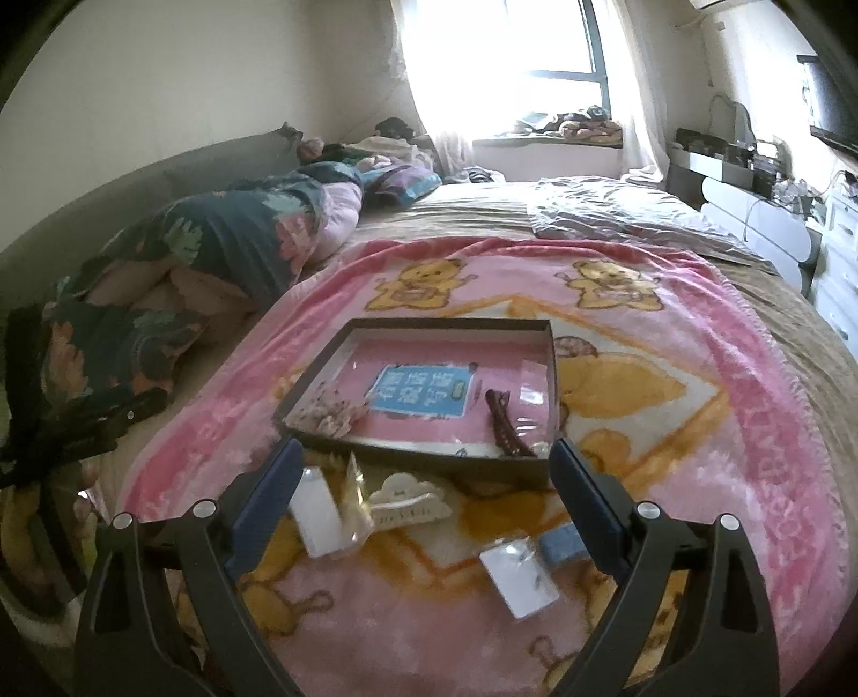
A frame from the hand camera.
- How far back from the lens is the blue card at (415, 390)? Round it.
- 40 cm
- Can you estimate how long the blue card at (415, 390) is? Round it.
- 12 cm
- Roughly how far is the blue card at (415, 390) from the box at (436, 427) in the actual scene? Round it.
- 6 cm
